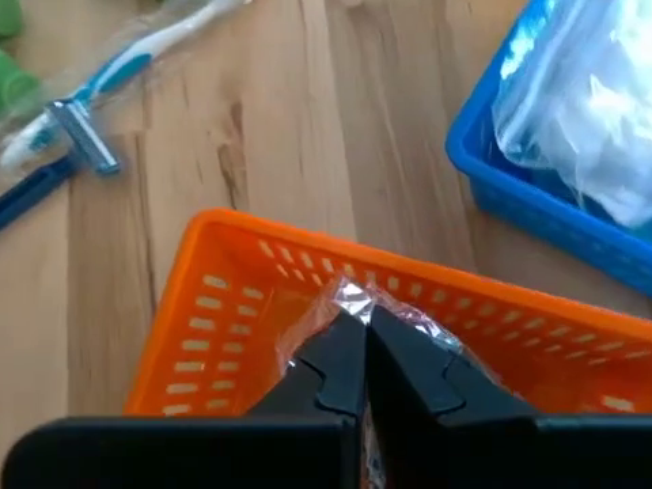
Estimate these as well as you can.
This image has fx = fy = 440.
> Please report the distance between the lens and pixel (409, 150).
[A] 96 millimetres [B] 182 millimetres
[B] 182 millimetres
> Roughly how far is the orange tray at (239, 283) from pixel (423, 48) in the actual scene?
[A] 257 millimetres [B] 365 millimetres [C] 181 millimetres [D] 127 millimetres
[D] 127 millimetres
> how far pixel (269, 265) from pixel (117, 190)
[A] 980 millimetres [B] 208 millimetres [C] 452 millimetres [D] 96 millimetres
[D] 96 millimetres
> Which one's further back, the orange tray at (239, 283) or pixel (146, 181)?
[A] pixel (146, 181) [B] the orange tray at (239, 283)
[A] pixel (146, 181)
